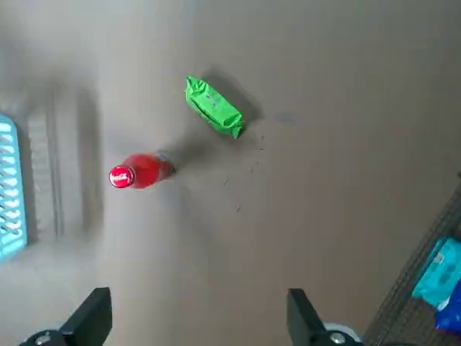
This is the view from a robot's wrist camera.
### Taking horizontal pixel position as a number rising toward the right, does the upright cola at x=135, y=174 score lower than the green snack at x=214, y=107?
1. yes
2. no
1.

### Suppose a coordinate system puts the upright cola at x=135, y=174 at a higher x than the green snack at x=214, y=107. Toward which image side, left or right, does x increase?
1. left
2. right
1.

